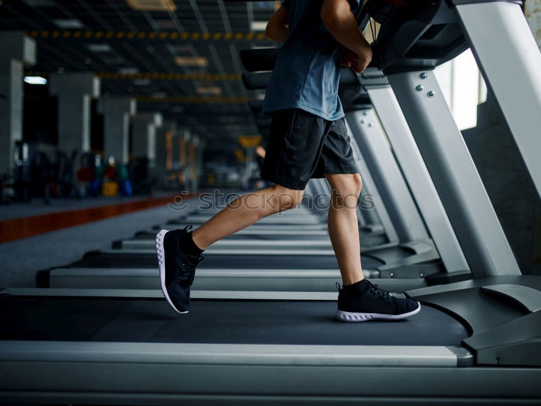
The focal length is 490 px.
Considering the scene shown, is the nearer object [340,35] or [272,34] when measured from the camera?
[340,35]

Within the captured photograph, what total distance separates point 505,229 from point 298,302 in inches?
65.1

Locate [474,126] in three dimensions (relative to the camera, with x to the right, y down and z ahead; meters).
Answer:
(1.38, -0.52, 3.33)

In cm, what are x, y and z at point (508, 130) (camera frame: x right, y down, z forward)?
(61, -18, 125)

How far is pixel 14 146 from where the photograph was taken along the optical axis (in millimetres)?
9869

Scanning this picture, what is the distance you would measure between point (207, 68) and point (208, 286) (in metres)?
11.7

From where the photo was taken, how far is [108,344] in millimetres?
1235

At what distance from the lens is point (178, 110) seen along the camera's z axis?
21179mm

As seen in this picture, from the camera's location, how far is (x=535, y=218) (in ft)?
8.78

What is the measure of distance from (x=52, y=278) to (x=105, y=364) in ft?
3.71

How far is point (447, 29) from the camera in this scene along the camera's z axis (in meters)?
1.61

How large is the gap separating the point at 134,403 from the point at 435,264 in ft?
5.59

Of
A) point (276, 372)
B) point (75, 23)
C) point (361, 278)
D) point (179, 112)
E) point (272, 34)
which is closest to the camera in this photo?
point (276, 372)

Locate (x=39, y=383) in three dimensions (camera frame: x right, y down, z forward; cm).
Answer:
(-54, 42, 116)

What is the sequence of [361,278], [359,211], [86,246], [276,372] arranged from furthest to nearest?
[359,211] > [86,246] > [361,278] > [276,372]

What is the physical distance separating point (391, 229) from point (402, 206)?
548 millimetres

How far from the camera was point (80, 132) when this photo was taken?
549 inches

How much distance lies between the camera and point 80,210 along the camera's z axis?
24.9 feet

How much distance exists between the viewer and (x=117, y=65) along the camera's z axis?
13023 millimetres

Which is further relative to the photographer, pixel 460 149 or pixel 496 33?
pixel 460 149

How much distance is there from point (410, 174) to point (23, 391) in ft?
6.34

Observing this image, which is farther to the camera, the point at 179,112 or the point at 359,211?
the point at 179,112

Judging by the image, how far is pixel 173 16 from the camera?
907 centimetres
